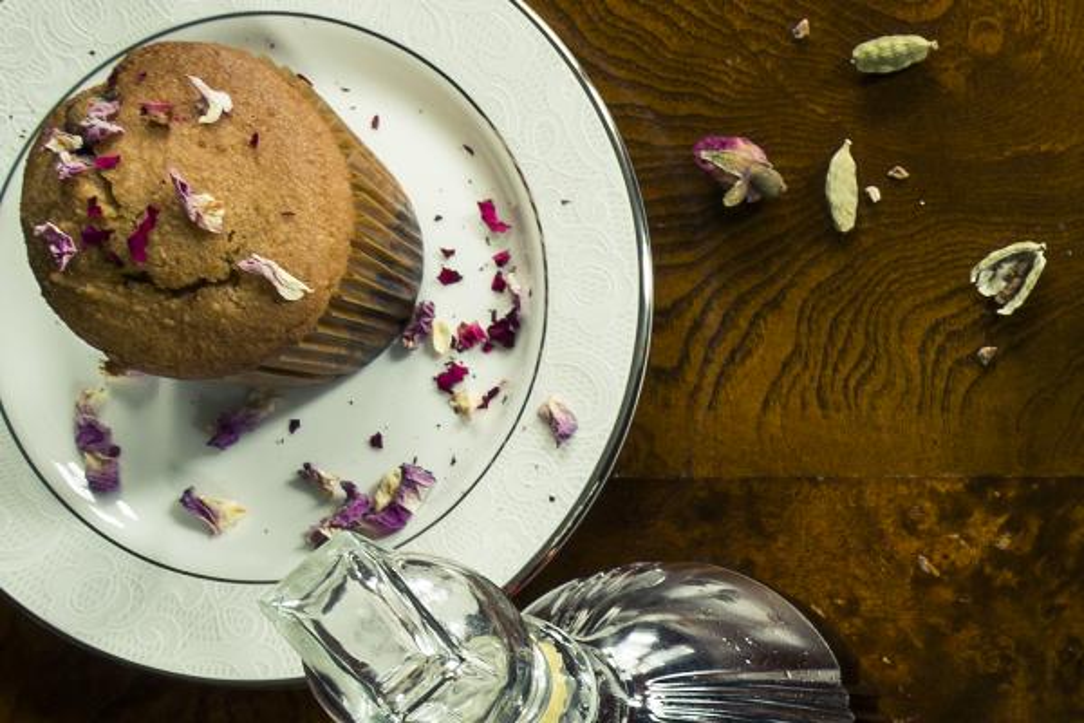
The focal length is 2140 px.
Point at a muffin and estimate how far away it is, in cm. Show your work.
Pixel: (217, 221)
Opposite edges: (33, 149), (412, 304)
Apparent size = sqrt((412 - 33)^2 + (304 - 149)^2) = 409 px
Actual size: about 7.9 cm
Depth = focal length * actual size / apparent size = 2140 * 7.9 / 409 = 41.3 cm
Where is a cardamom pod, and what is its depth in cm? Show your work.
Pixel: (842, 188)
Opposite edges: (842, 232), (844, 141)
Apparent size = sqrt((844 - 842)^2 + (232 - 141)^2) = 91 px
Actual size: about 1.9 cm
Depth = focal length * actual size / apparent size = 2140 * 1.9 / 91 = 44.7 cm
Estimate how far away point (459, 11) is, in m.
0.444
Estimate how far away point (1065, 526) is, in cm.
45.5
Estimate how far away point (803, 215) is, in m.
0.458
